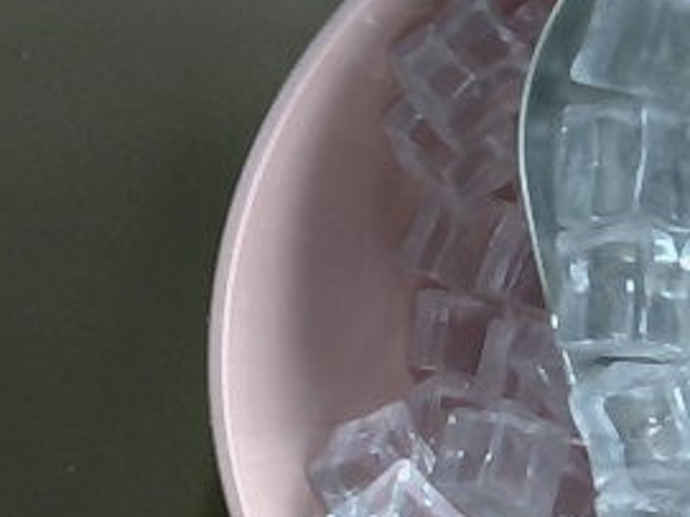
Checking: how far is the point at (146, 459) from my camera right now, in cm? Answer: 31.2 cm, roughly.
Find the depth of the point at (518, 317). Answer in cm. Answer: Estimated at 27.5 cm.
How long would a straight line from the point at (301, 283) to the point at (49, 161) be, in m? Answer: It comes to 0.099 m.
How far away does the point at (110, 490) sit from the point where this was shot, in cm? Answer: Depth: 31.2 cm.
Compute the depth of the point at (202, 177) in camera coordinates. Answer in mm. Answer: 317 mm from the camera.
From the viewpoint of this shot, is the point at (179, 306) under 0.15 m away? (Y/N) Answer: N
